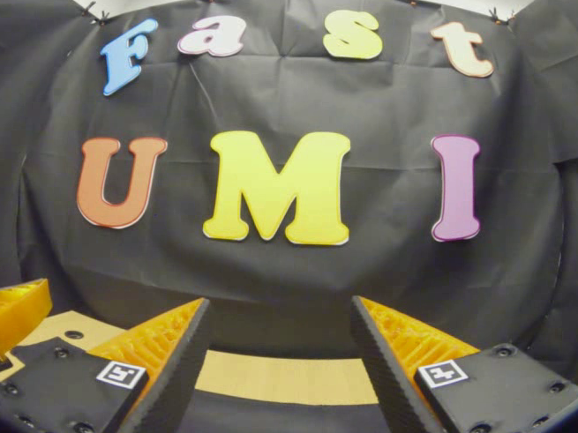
**Question:** Please tell me the depth of pixel (x=288, y=180) as seen from the camera. In cm, please.
**Answer:** about 63.0 centimetres

**Question:** Give the depth of pixel (x=184, y=254) relative to the camera. In cm, please.
**Answer:** about 64.7 centimetres

**Question:** If I drew a straight line from pixel (x=135, y=296) to pixel (x=288, y=180), how long would it be? In cm, please.
**Answer:** about 54.1 centimetres

